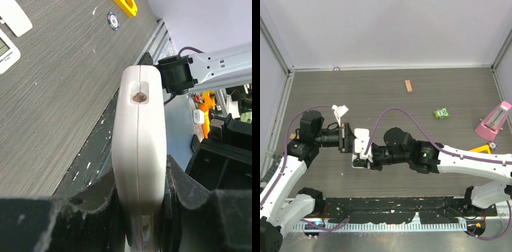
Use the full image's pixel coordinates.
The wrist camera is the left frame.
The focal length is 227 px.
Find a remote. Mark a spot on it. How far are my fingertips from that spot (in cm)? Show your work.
Where the fingertips would meet: at (146, 154), depth ≈ 14.9 cm
Remote: at (138, 121), depth ≈ 6.8 cm
Forward = object depth - fingertip depth = 6.8 - 14.9 = -8.1 cm
Right of the fingertips ≈ -0.1 cm
Down from the fingertips ≈ -2.0 cm
Straight-line distance = sqrt(forward^2 + right^2 + down^2) = sqrt((-8.1)^2 + (-0.1)^2 + (-2.0)^2) = 8.3 cm
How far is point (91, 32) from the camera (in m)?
0.455
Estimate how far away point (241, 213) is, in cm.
3.3
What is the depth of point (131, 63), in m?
0.576
